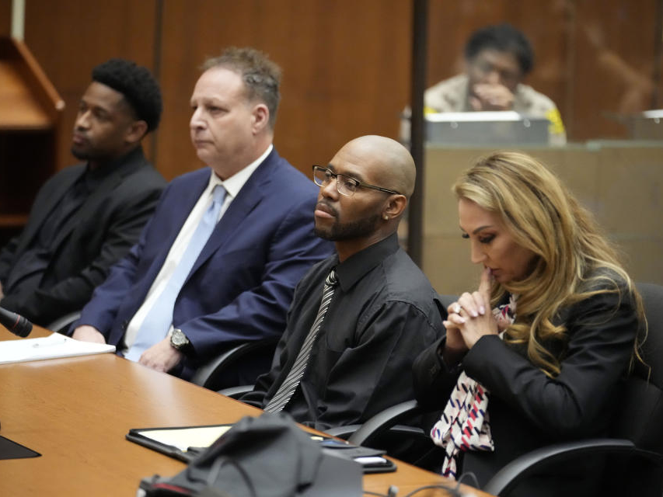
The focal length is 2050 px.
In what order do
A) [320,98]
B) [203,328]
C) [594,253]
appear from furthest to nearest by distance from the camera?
1. [320,98]
2. [203,328]
3. [594,253]

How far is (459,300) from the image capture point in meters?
4.86

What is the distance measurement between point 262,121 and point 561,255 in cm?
286

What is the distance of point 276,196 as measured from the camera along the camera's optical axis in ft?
22.9

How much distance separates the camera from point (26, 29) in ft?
36.3

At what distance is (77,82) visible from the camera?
11.1 metres

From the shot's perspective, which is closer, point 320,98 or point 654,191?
point 654,191

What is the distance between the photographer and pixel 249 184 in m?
7.07

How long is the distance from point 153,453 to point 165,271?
333cm

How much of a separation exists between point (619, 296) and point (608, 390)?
211mm

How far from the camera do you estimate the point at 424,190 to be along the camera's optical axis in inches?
309

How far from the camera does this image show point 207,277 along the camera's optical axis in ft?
22.6

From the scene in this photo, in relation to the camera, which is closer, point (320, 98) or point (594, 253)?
point (594, 253)

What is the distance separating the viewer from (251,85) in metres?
7.43

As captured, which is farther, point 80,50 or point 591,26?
point 80,50

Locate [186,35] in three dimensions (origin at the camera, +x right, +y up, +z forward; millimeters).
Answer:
(-766, 1124, 10789)

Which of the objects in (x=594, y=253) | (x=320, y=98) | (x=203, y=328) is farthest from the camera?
(x=320, y=98)

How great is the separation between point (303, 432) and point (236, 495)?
0.25m

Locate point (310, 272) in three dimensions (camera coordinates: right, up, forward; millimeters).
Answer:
(-62, -72, 6039)

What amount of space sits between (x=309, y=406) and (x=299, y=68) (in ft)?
18.8

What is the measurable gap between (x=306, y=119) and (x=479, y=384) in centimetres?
611

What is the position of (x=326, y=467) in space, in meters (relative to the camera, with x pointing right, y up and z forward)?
(-0.01, -0.33, 3.12)

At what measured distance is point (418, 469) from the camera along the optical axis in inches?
155
